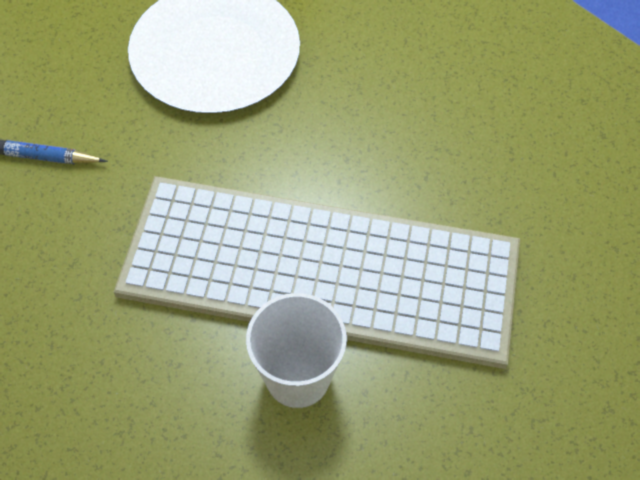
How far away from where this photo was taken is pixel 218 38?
971mm

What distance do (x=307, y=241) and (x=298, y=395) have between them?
167 mm

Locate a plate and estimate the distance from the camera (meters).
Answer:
(213, 52), 0.961 meters

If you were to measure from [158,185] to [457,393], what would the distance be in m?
0.346

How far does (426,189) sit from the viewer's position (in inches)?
34.58

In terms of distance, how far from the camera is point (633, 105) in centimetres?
93.3

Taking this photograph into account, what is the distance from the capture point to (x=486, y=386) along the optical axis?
0.775 meters

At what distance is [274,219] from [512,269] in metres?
0.227

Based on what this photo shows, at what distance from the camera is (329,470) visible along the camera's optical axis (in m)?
0.737

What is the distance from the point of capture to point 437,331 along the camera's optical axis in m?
0.786

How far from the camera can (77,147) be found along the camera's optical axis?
2.957ft

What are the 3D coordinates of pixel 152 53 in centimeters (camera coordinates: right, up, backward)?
(-18.0, 20.0, -95.2)

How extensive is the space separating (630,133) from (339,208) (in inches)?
12.54

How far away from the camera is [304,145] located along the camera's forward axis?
0.904 meters

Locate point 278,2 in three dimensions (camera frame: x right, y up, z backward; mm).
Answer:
(-47, 269, -1005)

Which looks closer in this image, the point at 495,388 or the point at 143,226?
the point at 495,388

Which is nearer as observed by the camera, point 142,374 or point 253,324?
point 253,324

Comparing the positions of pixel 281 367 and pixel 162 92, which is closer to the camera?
pixel 281 367

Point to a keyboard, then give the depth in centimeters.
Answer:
(327, 260), 81.8 centimeters
